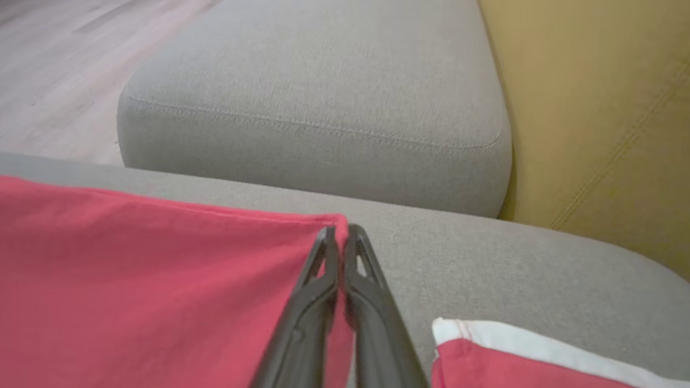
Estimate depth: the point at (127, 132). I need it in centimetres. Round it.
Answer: Approximately 44 cm.
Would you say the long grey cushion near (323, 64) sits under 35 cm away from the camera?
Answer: no
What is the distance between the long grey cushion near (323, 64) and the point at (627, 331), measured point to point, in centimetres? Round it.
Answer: approx 42 cm
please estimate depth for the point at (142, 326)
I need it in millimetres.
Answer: About 140 mm.
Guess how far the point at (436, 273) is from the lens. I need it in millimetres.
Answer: Approximately 222 mm.
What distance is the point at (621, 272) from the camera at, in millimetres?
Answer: Close to 250 mm.
